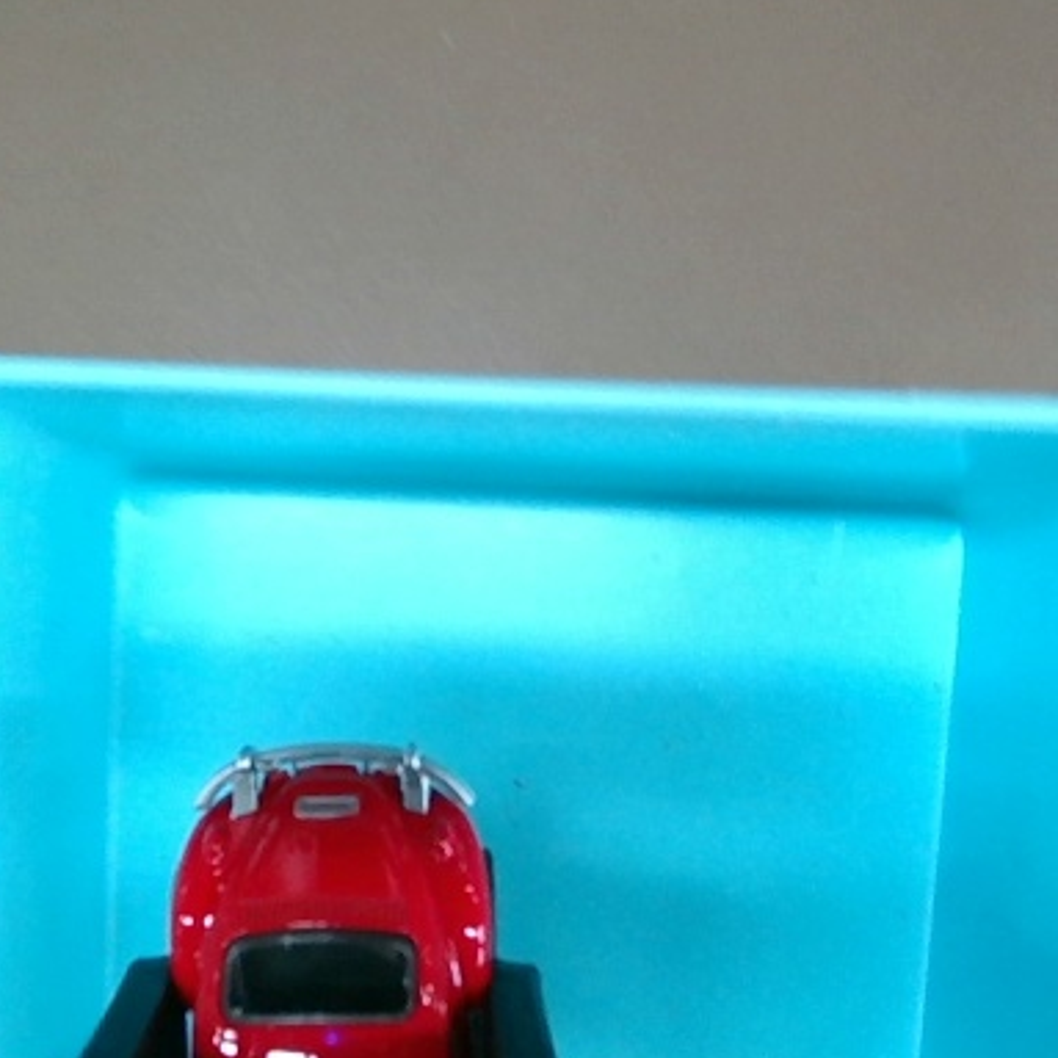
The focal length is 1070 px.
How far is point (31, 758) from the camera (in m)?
0.238
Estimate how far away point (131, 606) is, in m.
0.282
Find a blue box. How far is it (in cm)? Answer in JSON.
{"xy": [854, 708], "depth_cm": 27.7}
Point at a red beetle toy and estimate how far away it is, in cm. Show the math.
Pixel: (332, 929)
Edge pixels: (197, 1020), (465, 1020)
Size in pixels = 465 - 197 = 268 px
Real size ~ 3.3 cm
Depth = focal length * real size / size in pixels = 1070 * 3.3 / 268 = 13.2 cm
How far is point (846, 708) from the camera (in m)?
0.277
